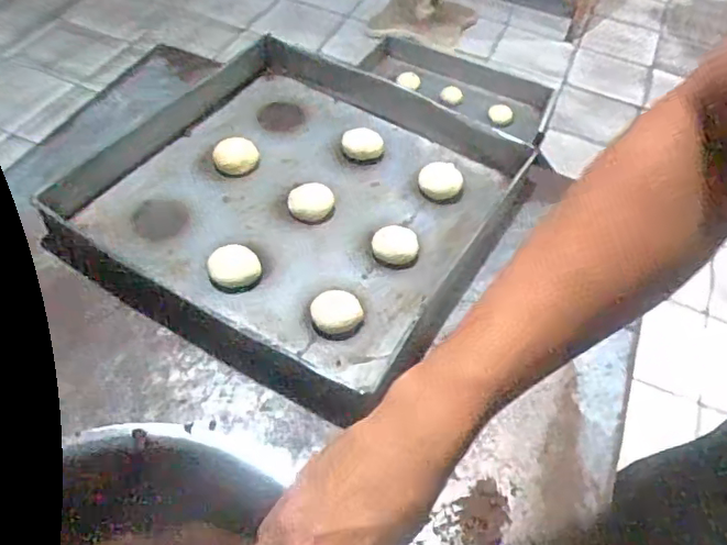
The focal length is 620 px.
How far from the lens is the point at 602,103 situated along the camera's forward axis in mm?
2353

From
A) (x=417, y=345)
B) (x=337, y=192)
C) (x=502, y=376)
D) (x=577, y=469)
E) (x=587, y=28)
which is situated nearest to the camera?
(x=502, y=376)

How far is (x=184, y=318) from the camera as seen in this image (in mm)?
662

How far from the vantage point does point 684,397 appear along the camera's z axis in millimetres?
1539

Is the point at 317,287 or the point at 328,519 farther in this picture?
the point at 317,287

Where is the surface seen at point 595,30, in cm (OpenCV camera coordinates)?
(92.3, -96.4, 248.5)

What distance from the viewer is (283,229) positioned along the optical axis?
78.4 centimetres

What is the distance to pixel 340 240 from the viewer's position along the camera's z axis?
79.0 cm

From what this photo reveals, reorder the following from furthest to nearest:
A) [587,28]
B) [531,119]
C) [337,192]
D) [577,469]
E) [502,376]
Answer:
[587,28]
[531,119]
[337,192]
[577,469]
[502,376]

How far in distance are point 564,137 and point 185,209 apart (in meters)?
1.624

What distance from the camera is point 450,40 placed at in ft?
7.991

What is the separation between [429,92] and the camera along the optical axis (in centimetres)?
155.8

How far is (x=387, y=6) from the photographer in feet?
7.721

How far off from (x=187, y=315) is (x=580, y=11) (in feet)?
7.548

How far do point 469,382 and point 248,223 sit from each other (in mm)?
490

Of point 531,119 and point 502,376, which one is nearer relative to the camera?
point 502,376

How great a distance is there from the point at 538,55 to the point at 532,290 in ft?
7.978

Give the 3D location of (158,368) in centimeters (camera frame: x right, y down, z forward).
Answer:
(-21.8, 10.2, 66.4)

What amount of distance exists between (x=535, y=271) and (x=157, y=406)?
43.2 cm

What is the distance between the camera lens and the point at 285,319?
0.702 meters

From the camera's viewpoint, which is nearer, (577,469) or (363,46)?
(577,469)

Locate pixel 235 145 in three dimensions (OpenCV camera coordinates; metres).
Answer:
(-0.174, -0.173, 0.851)

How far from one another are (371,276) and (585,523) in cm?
35.2
